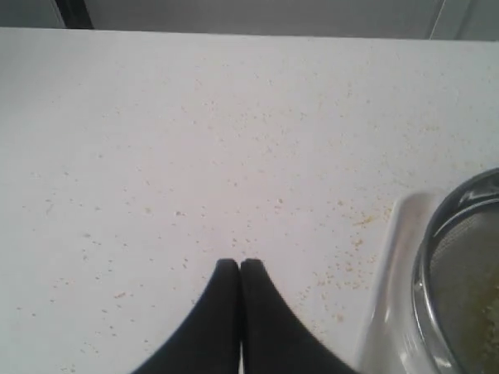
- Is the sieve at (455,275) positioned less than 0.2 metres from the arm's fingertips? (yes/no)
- No
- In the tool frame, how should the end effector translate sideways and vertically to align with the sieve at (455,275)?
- 0.168 metres right and 0.106 metres down
